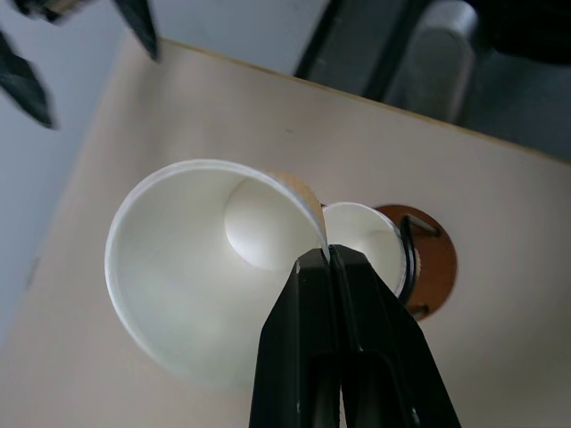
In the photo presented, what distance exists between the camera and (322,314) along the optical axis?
0.219ft

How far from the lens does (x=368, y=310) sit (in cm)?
6.7

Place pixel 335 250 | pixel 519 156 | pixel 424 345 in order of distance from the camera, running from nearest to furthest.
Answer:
pixel 424 345, pixel 335 250, pixel 519 156

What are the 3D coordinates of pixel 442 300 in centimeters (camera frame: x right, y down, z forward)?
(12.0, 6.5, 26.9)

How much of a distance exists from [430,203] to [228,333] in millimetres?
215

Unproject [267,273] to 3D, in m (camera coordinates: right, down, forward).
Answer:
(-0.008, 0.025, 0.150)

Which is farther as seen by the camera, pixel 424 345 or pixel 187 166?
pixel 187 166

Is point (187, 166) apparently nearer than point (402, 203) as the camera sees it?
Yes

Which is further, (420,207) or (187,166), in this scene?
(420,207)

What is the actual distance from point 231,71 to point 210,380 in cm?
36.7

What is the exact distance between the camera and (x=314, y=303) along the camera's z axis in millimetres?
69

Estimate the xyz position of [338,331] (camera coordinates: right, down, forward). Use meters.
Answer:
(0.010, 0.022, 0.066)

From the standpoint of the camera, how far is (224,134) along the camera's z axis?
396 mm

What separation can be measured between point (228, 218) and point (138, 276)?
0.150 feet

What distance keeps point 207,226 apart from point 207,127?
0.975ft

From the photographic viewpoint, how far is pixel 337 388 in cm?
6.1

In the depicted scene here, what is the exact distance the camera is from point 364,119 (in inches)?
12.67

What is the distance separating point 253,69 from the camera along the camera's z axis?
0.385m

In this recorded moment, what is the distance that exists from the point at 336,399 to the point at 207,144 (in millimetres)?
377

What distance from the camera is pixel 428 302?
27.2cm

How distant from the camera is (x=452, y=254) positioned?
267 mm

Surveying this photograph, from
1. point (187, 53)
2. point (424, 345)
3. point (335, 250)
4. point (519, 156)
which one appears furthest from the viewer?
point (187, 53)

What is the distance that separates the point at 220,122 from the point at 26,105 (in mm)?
224
